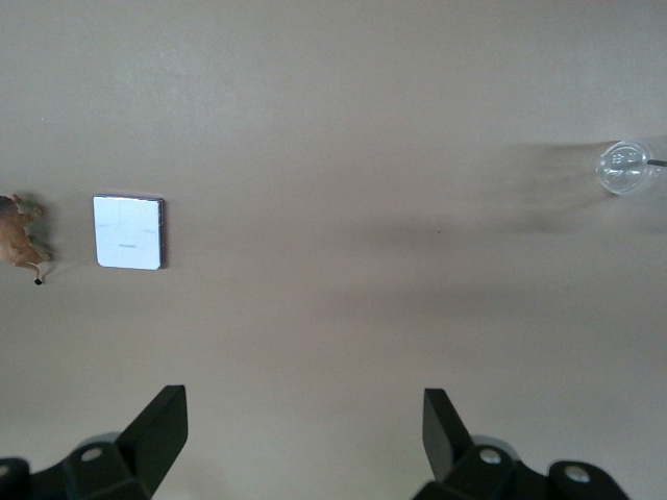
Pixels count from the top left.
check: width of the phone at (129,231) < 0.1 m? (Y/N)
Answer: Y
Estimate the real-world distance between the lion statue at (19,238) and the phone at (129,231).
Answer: 0.12 m
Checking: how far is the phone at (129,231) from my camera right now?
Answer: 0.47 m
